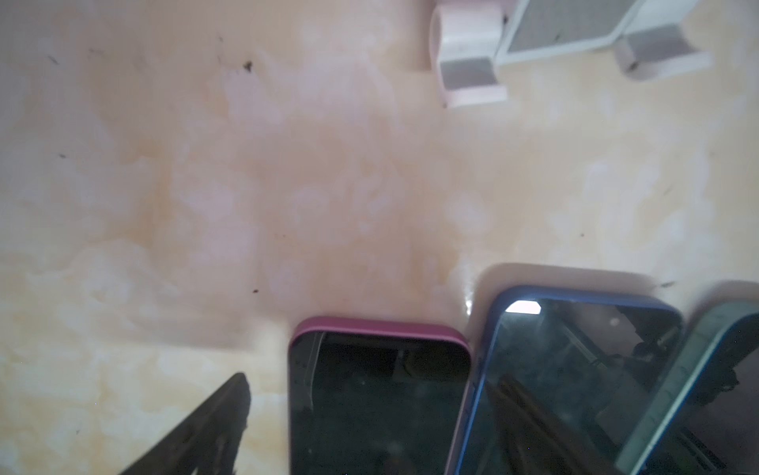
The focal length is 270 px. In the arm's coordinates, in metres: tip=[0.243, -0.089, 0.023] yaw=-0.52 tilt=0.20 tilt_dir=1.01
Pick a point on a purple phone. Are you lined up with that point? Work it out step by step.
Purple phone: pixel (378, 377)
Where the gripper would land: (366, 360)
Error right in the picture ~ 0.006 m
Error up in the picture ~ -0.008 m
Picture right, in the arm's axes = (cos(yaw), sin(yaw)) = (cos(-0.52), sin(-0.52)) = (0.868, -0.497)
Picture up, in the arm's axes = (-sin(yaw), cos(yaw)) = (0.497, 0.868)
Move = error right * picture right + error up * picture up = 0.006 * (0.868, -0.497) + (-0.008) * (0.497, 0.868) = (0.001, -0.010) m
Target = tip + move = (0.243, -0.089) + (0.001, -0.010) = (0.244, -0.099) m
Length of the move = sqrt(0.001**2 + (-0.010)**2) = 0.010 m
Lined up (within 0.02 m)? 0.010 < 0.02, so yes
